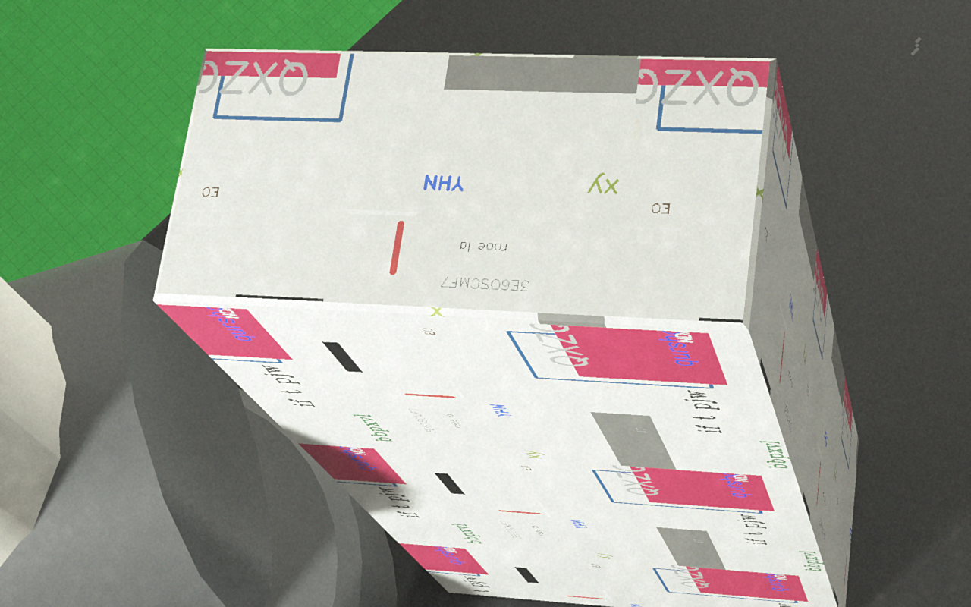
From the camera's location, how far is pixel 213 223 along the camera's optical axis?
0.299 meters

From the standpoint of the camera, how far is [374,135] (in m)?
0.299

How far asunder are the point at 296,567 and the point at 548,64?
16.5cm

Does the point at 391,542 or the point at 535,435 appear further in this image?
the point at 391,542

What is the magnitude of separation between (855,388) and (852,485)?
0.082 ft

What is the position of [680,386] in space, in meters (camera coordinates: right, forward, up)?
(0.028, 0.301, -0.012)

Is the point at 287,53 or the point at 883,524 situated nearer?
the point at 287,53

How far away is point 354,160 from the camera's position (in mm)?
298

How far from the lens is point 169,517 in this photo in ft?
1.108

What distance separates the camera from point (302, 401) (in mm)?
335

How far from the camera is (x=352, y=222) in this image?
0.294m

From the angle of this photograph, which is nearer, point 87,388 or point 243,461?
point 87,388

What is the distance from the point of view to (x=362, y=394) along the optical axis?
326 millimetres

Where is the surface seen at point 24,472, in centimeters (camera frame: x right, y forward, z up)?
(-7.2, 33.1, -2.7)

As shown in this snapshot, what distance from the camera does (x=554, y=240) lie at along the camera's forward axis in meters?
0.286

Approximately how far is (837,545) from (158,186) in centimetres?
97.3

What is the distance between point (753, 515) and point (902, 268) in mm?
116

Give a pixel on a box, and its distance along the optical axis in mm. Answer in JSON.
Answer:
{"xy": [531, 313], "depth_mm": 283}
